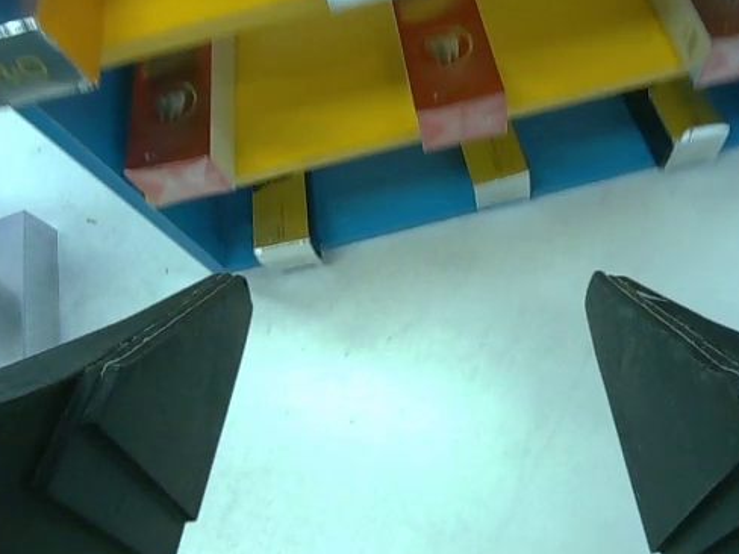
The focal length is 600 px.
The fingertips would draw level with the box @ x=727, y=17 after a forward move of 23.5 centimeters.
To center on the box @ x=727, y=17, the arm must translate right.
